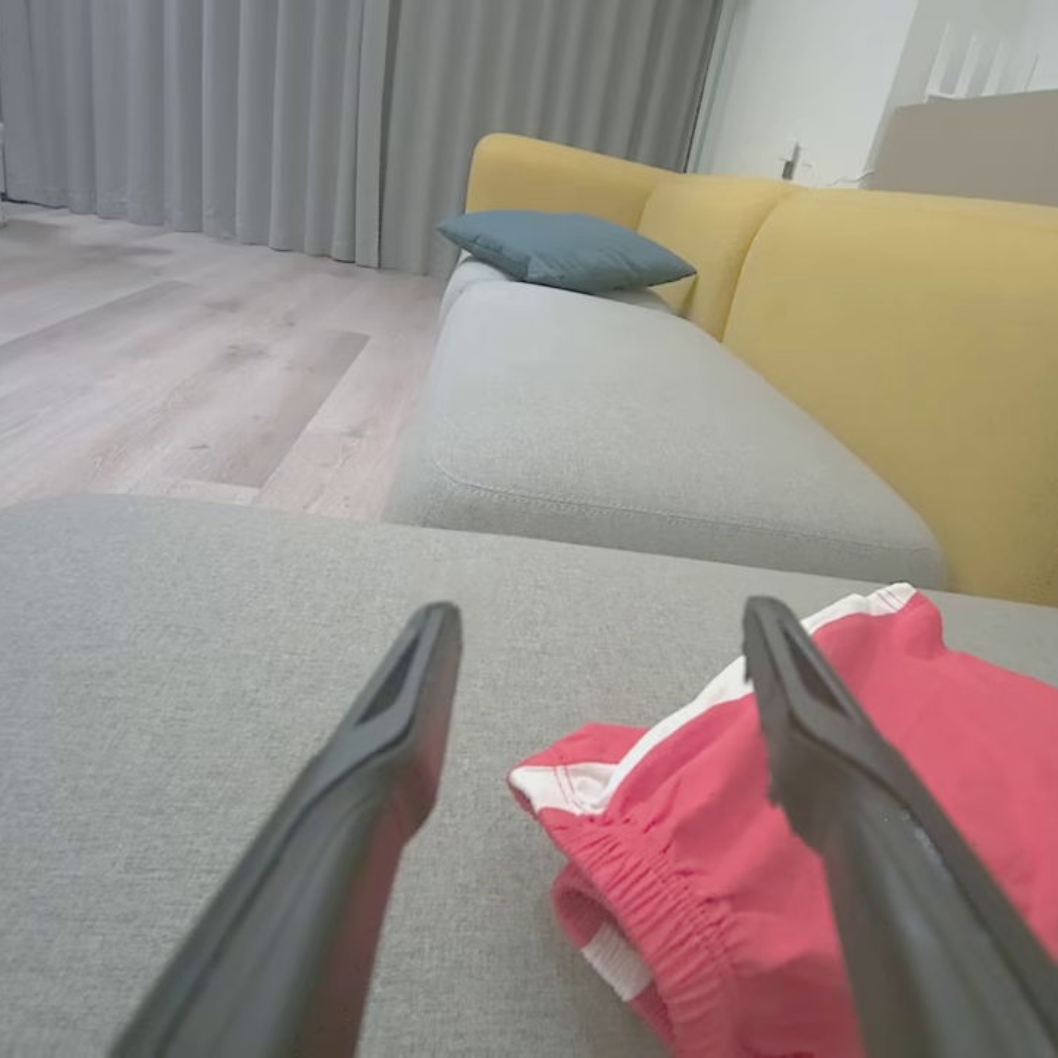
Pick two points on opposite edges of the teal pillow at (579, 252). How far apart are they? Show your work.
Real size ≈ 64.7 cm
Edge pixels: (438, 226), (694, 274)
Size in the image = √((694 − 438)² + (274 − 226)²) = 260 px
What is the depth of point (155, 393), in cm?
149.8
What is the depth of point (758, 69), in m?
2.560
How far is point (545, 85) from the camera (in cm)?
322.3
